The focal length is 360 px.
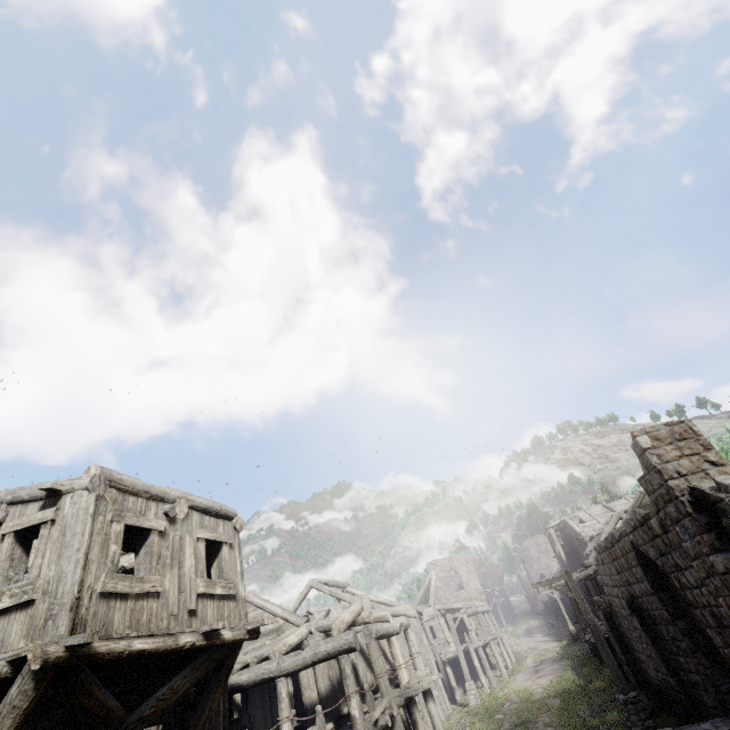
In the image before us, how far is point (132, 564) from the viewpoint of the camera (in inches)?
431

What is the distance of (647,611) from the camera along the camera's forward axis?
42.2ft

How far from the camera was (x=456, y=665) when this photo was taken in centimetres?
2866

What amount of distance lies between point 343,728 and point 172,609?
887 centimetres

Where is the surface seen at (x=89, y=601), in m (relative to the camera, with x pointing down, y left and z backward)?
(4.01, 4.66, -6.18)

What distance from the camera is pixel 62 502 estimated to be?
23.0ft

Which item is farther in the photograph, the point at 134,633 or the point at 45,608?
the point at 134,633

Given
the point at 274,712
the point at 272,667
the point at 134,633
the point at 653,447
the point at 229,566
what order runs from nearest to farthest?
the point at 134,633 < the point at 653,447 < the point at 229,566 < the point at 272,667 < the point at 274,712

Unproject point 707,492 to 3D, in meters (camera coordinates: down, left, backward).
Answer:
(2.55, -6.88, -7.32)

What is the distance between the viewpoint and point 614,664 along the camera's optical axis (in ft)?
39.7

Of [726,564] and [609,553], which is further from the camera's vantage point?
[609,553]

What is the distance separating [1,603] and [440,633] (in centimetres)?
3269

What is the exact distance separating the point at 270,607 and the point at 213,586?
8.68 meters

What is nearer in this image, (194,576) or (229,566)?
(194,576)

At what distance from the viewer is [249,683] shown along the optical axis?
12.4m

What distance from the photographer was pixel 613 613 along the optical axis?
17094mm

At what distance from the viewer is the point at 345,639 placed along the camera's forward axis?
12070 millimetres

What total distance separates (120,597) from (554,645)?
4725 cm

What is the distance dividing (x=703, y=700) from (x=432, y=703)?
962cm

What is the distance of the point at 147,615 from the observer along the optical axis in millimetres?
6996

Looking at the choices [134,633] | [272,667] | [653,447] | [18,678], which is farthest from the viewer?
[272,667]

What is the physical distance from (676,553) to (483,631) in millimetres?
28810

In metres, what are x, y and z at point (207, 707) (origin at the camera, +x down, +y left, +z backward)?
(7.88, 3.63, -8.39)
